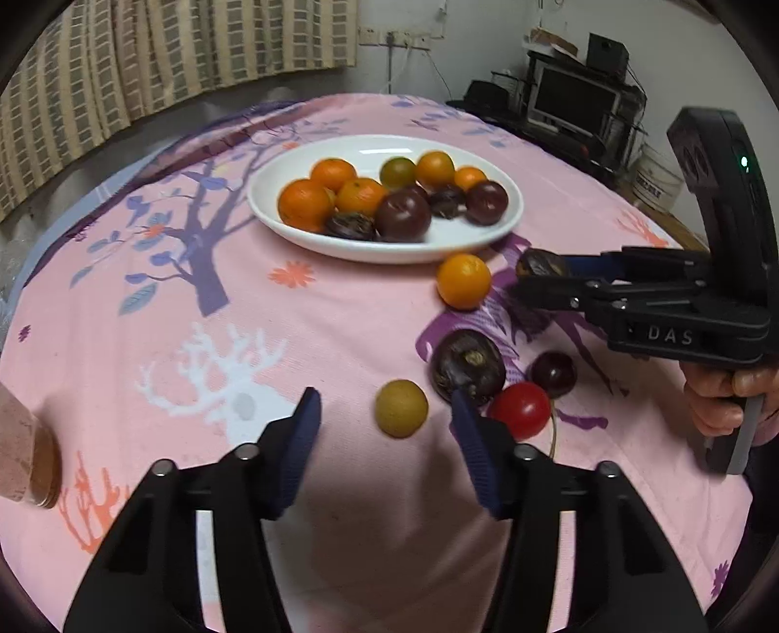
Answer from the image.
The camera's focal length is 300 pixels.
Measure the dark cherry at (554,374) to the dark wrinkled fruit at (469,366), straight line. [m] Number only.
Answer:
0.050
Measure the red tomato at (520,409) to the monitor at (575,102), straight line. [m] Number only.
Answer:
1.583
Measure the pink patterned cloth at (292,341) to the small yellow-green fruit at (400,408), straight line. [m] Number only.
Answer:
0.079
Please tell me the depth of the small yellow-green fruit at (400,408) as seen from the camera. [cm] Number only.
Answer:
13.1
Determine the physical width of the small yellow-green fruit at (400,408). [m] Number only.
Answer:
0.026
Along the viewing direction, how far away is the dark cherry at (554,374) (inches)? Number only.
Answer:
5.6
